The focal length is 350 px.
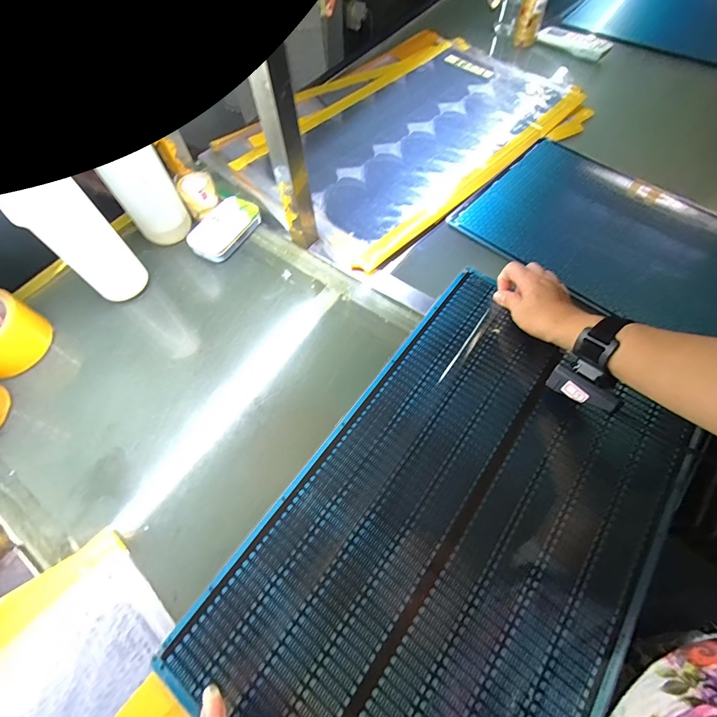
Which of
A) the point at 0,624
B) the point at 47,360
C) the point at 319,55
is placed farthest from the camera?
the point at 319,55

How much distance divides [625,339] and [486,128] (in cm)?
49.8

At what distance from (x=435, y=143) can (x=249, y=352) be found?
48.7 cm

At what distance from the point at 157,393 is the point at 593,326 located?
49.0 cm

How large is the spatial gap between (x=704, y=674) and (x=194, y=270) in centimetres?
66.3

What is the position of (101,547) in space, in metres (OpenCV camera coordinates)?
(-0.251, 0.186, 0.345)

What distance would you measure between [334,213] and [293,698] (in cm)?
56.9

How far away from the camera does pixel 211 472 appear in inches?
15.01

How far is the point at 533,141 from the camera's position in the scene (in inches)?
24.35

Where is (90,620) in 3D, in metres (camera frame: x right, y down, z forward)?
(-0.241, 0.235, 0.316)

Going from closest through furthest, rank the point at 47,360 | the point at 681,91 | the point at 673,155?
1. the point at 47,360
2. the point at 681,91
3. the point at 673,155

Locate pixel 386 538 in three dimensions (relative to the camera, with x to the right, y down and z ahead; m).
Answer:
(0.028, 0.179, 0.351)

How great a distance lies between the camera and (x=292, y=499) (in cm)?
36.8

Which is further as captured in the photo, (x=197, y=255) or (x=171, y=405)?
(x=197, y=255)

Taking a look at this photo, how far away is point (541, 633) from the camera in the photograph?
0.315 m

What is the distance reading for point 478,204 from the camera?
557mm

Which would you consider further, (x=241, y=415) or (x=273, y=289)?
(x=273, y=289)

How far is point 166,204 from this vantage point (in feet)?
1.627

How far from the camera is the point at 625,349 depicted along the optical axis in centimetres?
33.0

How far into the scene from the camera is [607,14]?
1024 millimetres

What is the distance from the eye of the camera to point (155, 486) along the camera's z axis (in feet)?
1.237

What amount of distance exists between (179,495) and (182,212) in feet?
1.290

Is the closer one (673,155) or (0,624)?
(0,624)
